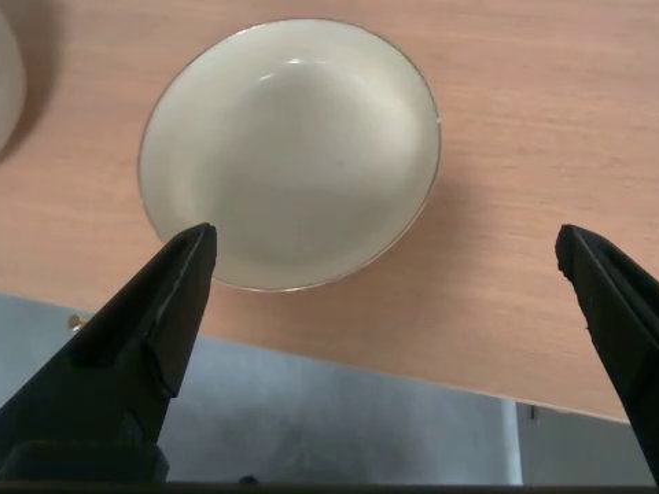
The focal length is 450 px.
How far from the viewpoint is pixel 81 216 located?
227 millimetres

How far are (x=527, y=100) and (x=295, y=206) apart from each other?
0.122m

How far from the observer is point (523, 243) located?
0.187 m

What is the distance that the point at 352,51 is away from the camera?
0.751 feet

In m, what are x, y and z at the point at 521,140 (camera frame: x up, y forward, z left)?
(0.050, 0.204, -0.089)

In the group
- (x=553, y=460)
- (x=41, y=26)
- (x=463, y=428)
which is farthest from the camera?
(x=463, y=428)

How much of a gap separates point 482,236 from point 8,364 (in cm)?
80.2

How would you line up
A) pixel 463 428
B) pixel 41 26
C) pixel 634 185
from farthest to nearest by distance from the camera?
pixel 463 428 > pixel 41 26 > pixel 634 185

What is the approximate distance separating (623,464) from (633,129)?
290 millimetres

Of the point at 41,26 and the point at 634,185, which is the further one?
the point at 41,26

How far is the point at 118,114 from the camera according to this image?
0.237 metres

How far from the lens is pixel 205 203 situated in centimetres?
21.2

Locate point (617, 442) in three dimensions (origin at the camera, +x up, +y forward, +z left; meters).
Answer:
(-0.163, 0.362, -0.240)

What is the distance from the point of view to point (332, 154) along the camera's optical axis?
0.697 feet

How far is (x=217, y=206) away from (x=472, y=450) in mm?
821

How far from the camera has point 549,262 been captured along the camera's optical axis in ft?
0.602

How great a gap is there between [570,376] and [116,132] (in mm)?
236

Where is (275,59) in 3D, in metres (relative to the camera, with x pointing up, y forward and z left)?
(0.097, 0.234, 0.028)

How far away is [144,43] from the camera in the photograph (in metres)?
0.250

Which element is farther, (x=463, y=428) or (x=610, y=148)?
(x=463, y=428)

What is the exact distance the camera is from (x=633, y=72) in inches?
8.27

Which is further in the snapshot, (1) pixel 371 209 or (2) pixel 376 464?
(2) pixel 376 464

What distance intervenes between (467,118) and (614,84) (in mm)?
74
